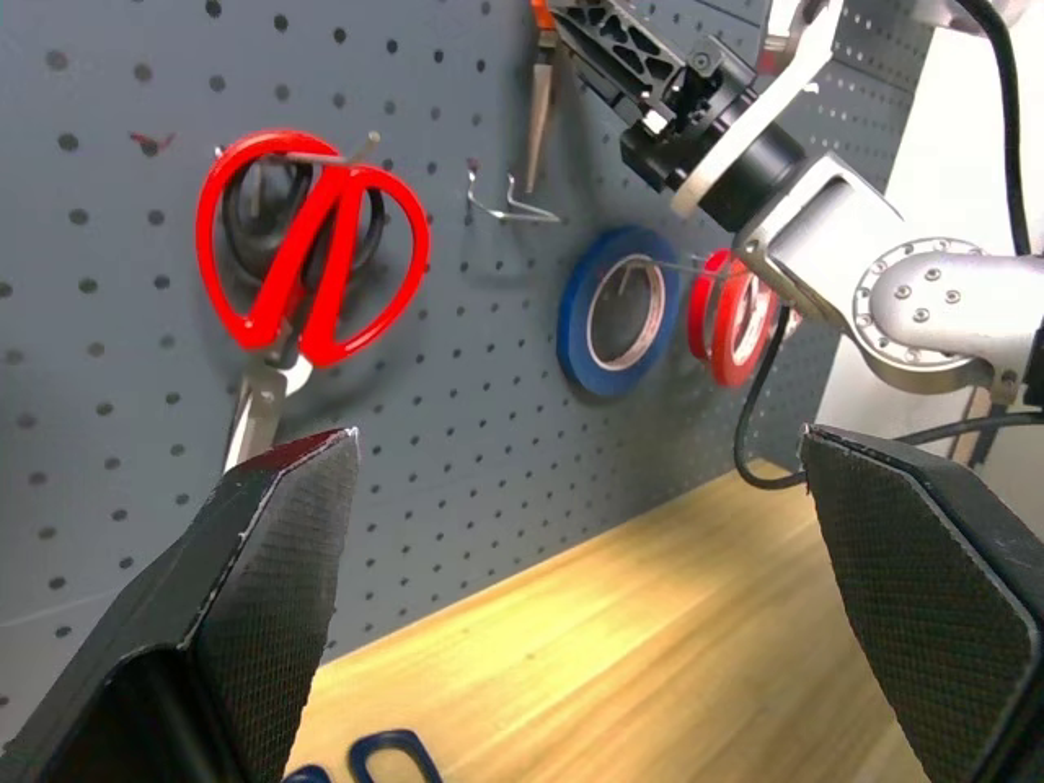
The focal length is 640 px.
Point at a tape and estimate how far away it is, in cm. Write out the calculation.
Position in the image: (607, 376)
Edges: (593, 392), (643, 228)
Size in pixels = √((643 - 593)² + (392 - 228)²) = 171 px
Real size ≈ 11.1 cm
Distance = focal length × real size / size in pixels = 640 × 11.1 / 171 = 41.5 cm
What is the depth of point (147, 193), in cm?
23.1
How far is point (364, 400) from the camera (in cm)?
32.3
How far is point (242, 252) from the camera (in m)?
0.244
